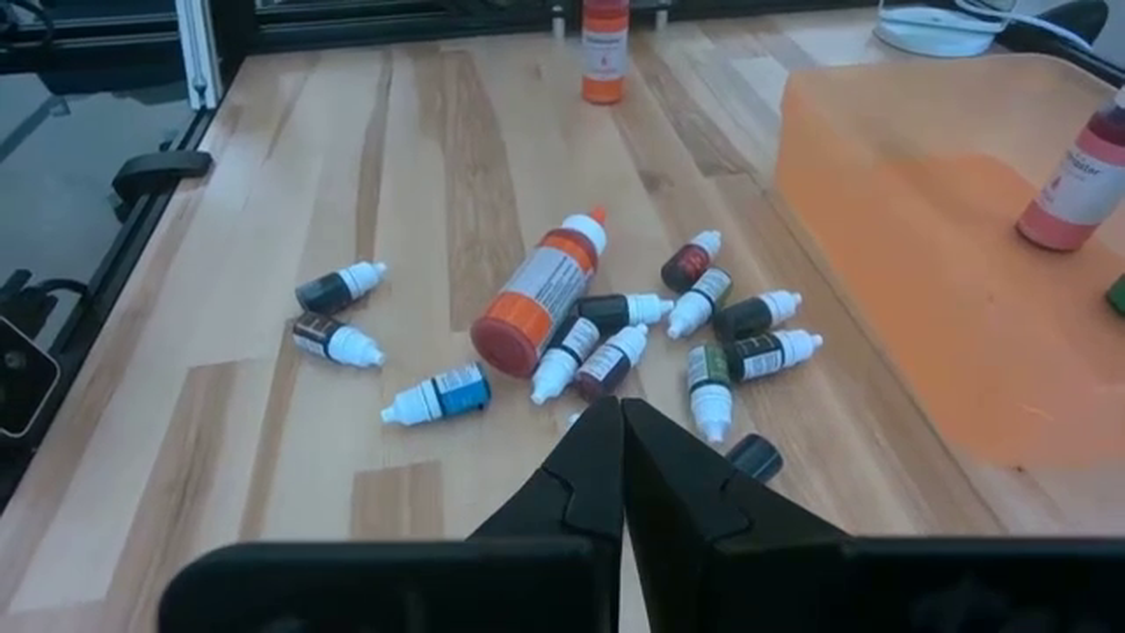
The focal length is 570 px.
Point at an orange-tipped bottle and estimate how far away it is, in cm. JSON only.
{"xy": [529, 308], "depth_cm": 26.7}
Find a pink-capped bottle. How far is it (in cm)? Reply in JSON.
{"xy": [1076, 201], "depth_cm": 31.3}
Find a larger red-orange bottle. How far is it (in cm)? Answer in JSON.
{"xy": [595, 44], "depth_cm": 44.4}
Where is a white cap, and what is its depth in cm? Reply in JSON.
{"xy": [651, 306], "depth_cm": 29.0}
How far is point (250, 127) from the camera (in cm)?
45.7
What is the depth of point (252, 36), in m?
0.55
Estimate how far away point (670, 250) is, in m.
0.34
